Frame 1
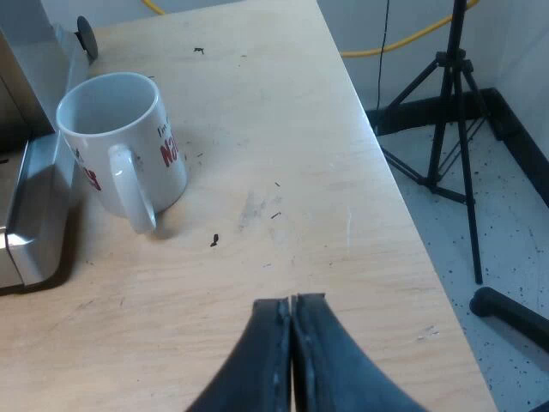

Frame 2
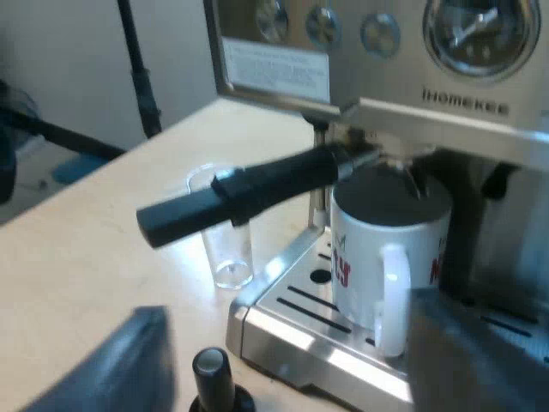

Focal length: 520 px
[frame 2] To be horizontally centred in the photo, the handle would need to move left.
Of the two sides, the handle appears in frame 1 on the left.
